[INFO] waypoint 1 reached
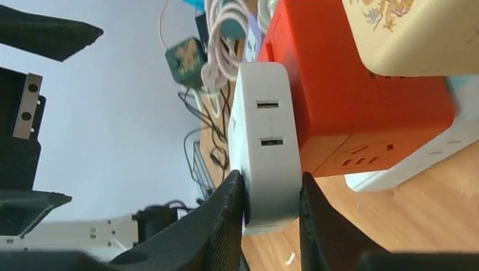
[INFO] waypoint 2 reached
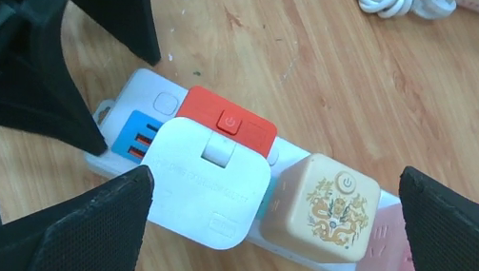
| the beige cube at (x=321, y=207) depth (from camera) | 25cm |
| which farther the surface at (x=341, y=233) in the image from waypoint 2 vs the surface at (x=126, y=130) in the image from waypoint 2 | The surface at (x=126, y=130) in the image from waypoint 2 |
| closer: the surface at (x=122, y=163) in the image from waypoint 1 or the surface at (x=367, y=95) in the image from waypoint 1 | The surface at (x=367, y=95) in the image from waypoint 1 |
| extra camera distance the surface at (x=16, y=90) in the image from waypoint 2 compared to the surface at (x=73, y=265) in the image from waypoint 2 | 13cm |
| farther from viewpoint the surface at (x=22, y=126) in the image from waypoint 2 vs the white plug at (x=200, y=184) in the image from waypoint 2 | The surface at (x=22, y=126) in the image from waypoint 2 |
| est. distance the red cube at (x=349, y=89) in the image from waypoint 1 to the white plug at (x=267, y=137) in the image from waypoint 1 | 3cm |
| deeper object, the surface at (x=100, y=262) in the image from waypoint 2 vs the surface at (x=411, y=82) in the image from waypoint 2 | The surface at (x=411, y=82) in the image from waypoint 2 |
